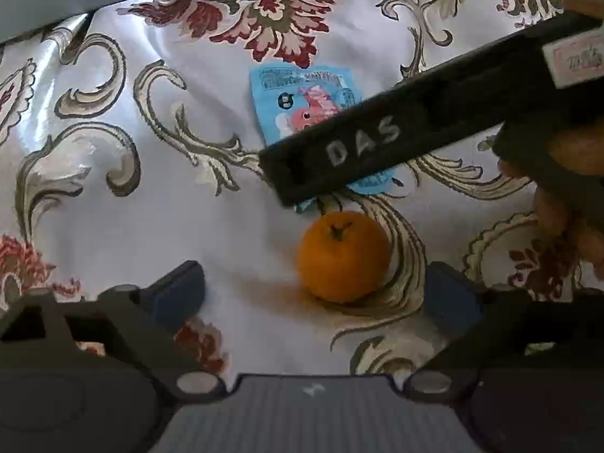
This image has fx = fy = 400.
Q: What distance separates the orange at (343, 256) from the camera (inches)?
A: 5.7 in
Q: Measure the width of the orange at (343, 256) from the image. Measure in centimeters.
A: 3.6 cm
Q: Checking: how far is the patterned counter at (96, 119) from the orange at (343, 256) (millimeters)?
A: 130 mm
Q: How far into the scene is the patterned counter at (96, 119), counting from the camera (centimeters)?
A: 16.9 cm
